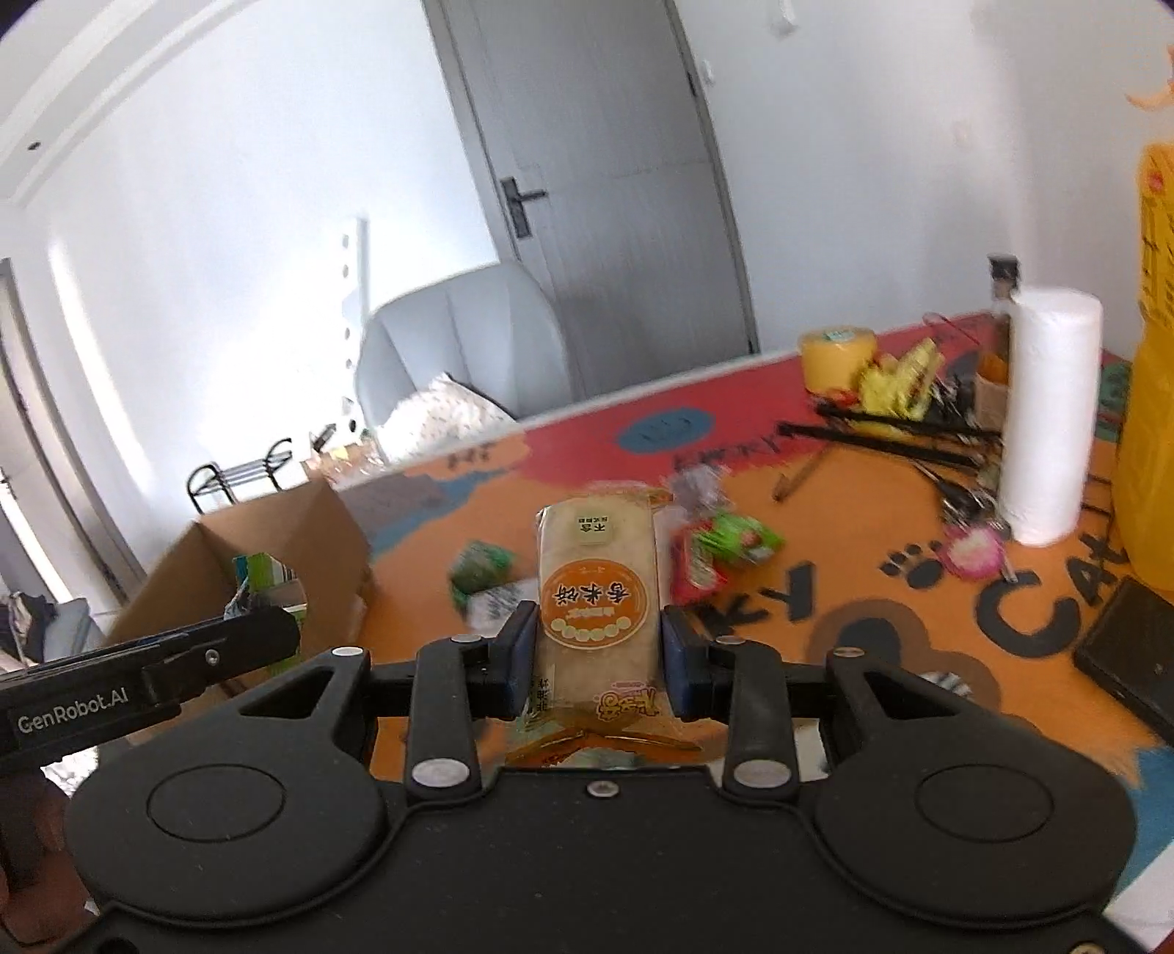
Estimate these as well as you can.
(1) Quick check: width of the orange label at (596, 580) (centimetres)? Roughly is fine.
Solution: About 3 centimetres.
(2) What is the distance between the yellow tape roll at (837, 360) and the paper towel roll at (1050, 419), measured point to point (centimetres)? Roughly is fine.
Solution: About 27 centimetres.
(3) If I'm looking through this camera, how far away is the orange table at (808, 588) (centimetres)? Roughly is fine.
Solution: About 30 centimetres.
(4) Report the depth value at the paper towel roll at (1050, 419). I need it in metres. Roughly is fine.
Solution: About 0.22 metres.
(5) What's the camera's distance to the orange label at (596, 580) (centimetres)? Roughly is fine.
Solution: About 13 centimetres.
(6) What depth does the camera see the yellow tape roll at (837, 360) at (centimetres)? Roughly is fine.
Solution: About 48 centimetres.
